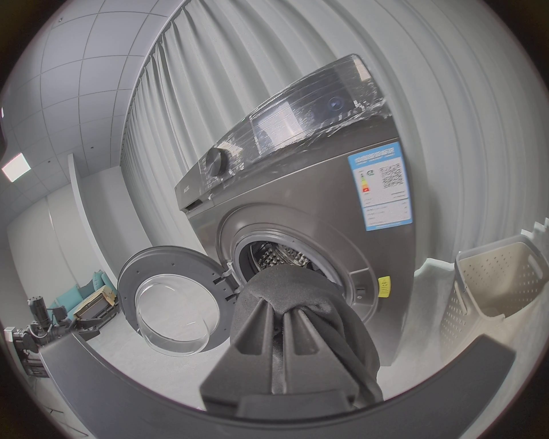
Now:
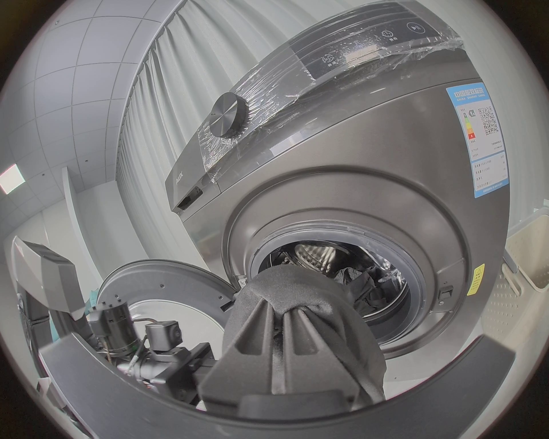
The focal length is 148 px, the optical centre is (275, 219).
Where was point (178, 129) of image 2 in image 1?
[183, 125]
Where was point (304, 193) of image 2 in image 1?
[261, 213]
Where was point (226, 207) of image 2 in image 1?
[218, 214]
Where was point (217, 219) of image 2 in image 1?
[212, 220]
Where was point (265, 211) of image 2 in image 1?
[241, 220]
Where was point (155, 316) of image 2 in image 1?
[166, 286]
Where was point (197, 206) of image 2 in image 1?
[198, 210]
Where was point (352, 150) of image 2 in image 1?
[282, 195]
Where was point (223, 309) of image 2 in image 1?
[215, 282]
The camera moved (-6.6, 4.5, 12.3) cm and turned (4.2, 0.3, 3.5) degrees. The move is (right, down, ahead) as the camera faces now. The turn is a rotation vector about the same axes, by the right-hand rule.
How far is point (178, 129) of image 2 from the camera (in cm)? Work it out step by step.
In image 1: (183, 125)
Lens distortion: too large to triangulate
Estimated depth ≈ 89.8 cm
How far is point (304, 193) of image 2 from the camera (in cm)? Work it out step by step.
In image 1: (261, 213)
Lens distortion: small
Without the rotation = (261, 213) rotated by (-4.2, -0.3, -3.5) degrees = (260, 225)
Shift in x = 260 − 304 = -44 px
Pixels from centre = 260 − 275 = -15 px
Depth = (focal length × move right − pixels from centre × move ahead) ÷ shift = (148 × (-6.6) − (-15) × 12.3) ÷ (-44) = (-976.8 − (-184.5)) ÷ (-44) = -792.3 ÷ (-44) = 18.0 cm
